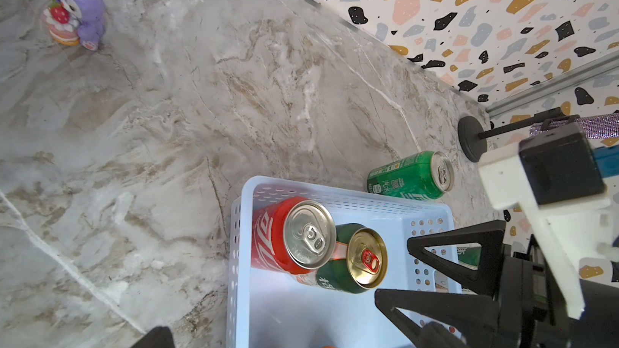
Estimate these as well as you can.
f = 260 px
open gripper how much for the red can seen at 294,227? Approx. 7.5 cm.
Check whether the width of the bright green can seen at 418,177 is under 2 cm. Nope.
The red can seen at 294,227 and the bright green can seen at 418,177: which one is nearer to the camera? The red can.
